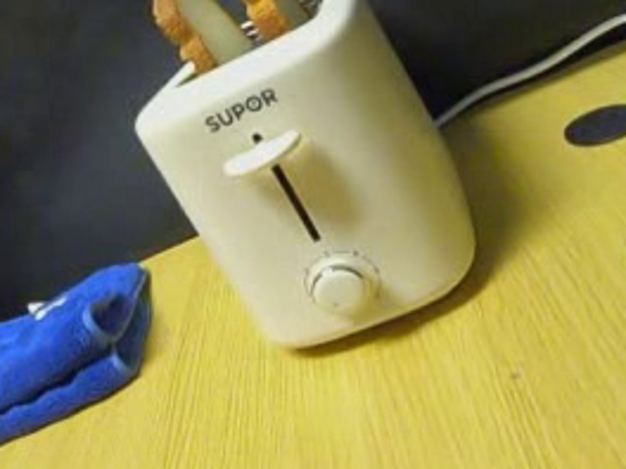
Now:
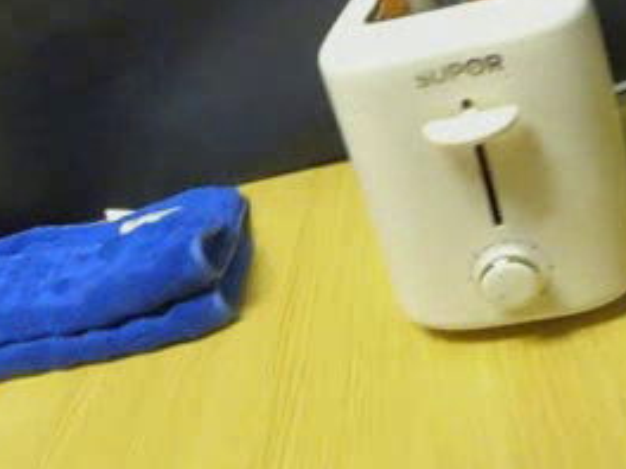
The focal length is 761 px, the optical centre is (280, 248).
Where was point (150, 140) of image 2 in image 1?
[54, 234]
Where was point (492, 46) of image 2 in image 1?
[264, 80]
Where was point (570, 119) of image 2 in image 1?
[358, 131]
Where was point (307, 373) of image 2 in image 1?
[195, 409]
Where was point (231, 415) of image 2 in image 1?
[133, 457]
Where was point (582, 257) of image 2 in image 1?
[405, 254]
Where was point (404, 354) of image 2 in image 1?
[276, 376]
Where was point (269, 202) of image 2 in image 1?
[165, 270]
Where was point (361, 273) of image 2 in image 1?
[239, 313]
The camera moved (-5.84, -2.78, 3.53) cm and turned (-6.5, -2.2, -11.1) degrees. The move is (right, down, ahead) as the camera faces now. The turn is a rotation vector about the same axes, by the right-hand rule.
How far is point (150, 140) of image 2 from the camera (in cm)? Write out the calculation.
Same point in image 1: (54, 234)
Lens distortion: too large to triangulate
Depth ≈ 67.0 cm
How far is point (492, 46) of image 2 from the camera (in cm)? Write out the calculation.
Same point in image 1: (264, 80)
Lens distortion: too large to triangulate
Depth ≈ 27.9 cm
